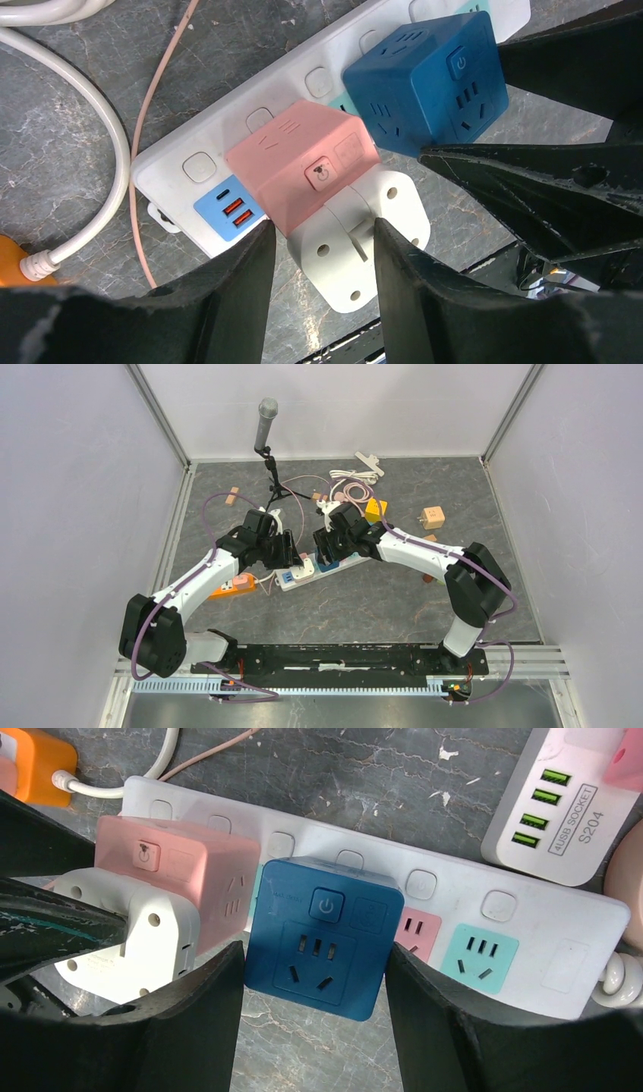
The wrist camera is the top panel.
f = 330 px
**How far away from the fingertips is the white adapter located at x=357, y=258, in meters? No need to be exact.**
roughly 0.02 m

